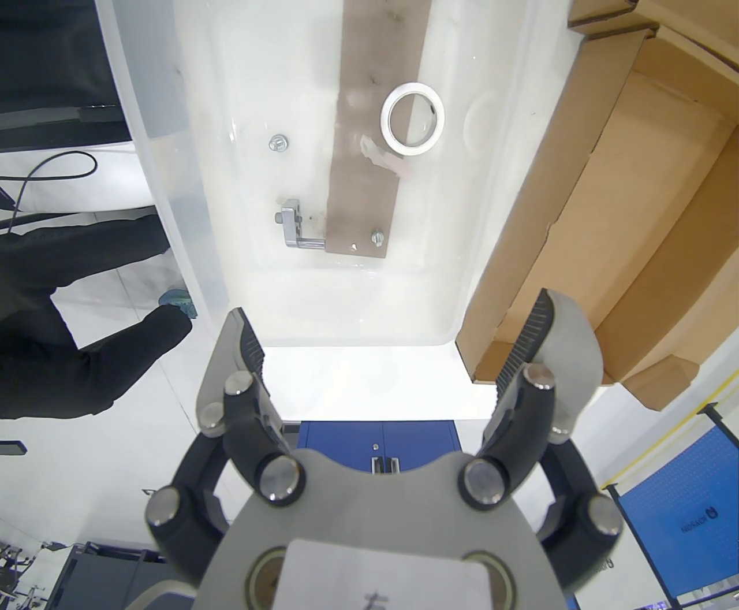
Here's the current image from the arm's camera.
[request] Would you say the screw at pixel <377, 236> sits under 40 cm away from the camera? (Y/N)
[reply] Y
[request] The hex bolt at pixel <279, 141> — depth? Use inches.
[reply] about 8.2 in
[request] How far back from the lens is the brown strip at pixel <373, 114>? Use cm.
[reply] about 21.3 cm
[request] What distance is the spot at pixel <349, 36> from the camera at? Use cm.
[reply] about 18.3 cm
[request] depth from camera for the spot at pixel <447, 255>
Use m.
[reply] about 0.294 m
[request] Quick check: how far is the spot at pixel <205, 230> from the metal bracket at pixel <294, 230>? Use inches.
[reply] about 3.6 in
